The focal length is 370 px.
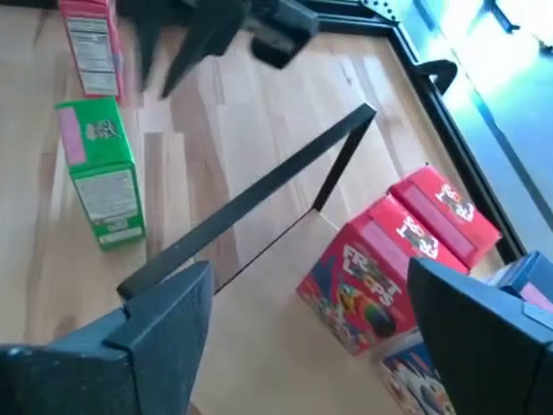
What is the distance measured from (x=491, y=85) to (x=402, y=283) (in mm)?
2485

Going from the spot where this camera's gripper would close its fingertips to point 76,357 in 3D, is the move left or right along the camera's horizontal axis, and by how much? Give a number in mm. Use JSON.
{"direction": "left", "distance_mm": 36}

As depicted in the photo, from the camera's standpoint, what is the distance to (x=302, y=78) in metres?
0.550

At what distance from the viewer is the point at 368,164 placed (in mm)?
489

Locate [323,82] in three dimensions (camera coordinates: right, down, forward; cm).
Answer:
(6.9, -18.5, 55.5)

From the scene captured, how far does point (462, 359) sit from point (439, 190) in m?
0.192

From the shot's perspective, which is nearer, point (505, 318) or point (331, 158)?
point (505, 318)

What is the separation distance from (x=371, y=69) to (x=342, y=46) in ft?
0.208

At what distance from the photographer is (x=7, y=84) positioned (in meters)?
0.428

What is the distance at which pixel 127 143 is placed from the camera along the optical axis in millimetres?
276

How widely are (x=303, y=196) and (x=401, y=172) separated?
14.8 centimetres

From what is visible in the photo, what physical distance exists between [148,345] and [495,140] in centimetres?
227.3

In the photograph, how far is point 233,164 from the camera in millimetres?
441

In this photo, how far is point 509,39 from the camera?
259.7 cm

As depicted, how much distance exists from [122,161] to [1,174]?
0.192m

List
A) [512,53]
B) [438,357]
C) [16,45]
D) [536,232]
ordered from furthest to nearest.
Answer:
1. [512,53]
2. [536,232]
3. [16,45]
4. [438,357]

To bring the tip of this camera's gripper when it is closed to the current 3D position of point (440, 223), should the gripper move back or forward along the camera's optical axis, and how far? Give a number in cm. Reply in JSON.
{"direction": "forward", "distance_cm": 13.0}

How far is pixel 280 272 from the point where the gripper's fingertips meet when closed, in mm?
227

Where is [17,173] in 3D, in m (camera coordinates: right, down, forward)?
(-0.258, -0.034, 0.375)

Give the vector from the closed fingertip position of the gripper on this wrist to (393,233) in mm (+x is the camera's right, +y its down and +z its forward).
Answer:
(59, -3, 116)

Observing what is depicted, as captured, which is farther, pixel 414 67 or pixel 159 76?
pixel 414 67

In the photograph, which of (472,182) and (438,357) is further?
(472,182)

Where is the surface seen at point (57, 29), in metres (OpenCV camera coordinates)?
(-0.288, -0.234, 0.492)

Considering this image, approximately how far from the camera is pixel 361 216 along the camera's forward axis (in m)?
0.230

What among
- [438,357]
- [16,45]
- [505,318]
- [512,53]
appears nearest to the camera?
[505,318]

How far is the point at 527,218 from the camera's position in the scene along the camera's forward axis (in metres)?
1.711

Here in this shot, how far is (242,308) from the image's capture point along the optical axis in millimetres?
309
